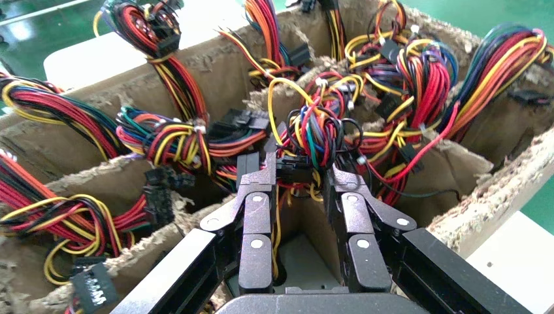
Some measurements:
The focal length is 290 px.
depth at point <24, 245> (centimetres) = 17.7
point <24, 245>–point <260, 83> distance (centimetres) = 21.6
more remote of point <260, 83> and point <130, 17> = point <260, 83>
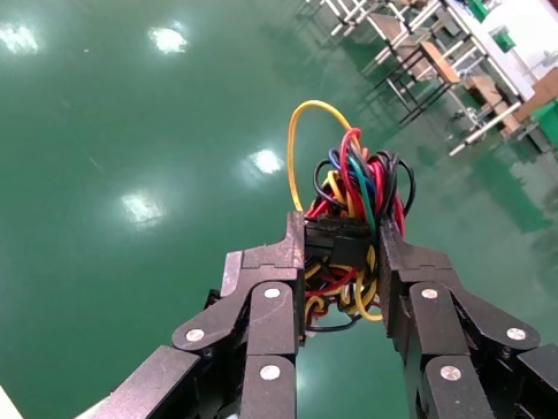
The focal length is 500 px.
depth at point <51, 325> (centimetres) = 97.7
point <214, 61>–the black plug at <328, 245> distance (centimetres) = 186.5
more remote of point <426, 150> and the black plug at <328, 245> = point <426, 150>
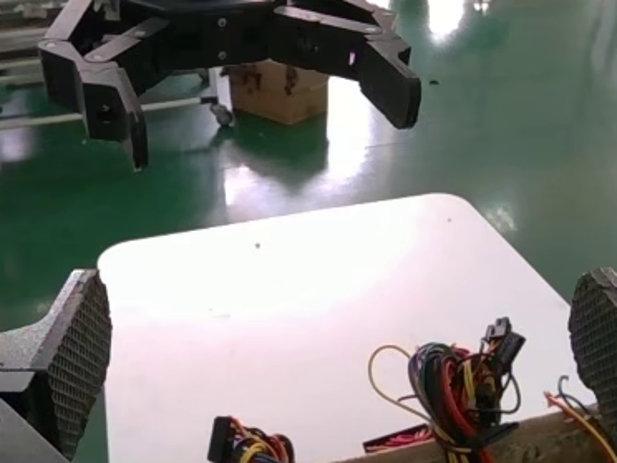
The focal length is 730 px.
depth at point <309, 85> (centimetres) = 258.7
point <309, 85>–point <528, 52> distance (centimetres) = 113.2
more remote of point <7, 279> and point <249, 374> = point <7, 279>
